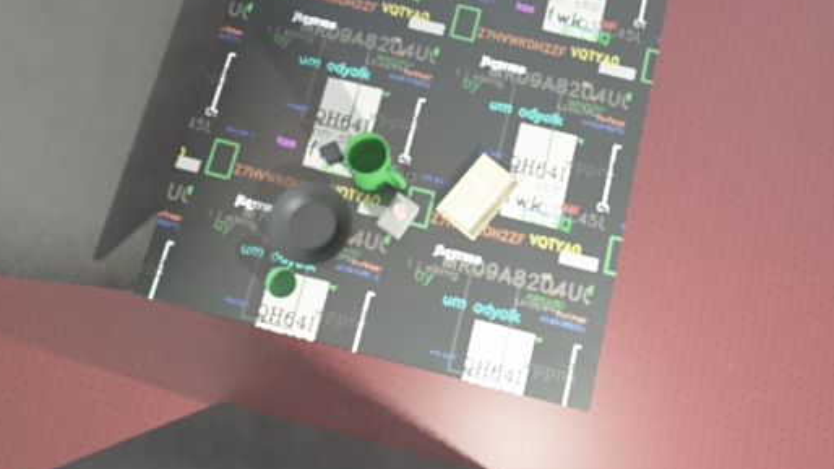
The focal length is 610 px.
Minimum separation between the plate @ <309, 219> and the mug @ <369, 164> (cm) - 3.2 cm
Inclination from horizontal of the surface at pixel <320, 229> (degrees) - 0°
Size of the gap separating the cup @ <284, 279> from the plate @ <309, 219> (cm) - 1.3 cm
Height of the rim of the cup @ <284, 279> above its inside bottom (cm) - 3.3 cm
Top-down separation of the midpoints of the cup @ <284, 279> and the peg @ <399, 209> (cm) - 22.4 cm
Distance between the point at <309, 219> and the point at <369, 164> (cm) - 14.0 cm
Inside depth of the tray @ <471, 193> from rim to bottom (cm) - 0.9 cm
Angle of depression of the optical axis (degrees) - 82°
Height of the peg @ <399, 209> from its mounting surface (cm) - 2.4 cm
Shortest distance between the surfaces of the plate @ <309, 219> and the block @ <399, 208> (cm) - 4.0 cm
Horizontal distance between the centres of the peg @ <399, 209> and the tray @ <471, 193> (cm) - 13.8 cm
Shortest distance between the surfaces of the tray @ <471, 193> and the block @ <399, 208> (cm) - 3.0 cm
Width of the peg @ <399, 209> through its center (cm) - 2.1 cm
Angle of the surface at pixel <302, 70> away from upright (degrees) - 90°
